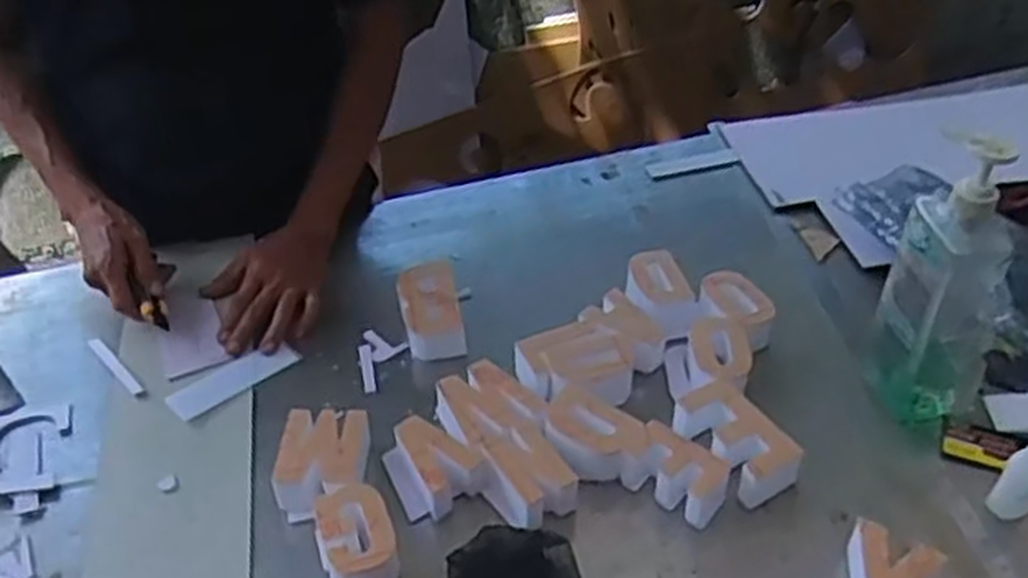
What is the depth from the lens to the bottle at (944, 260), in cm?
83.3
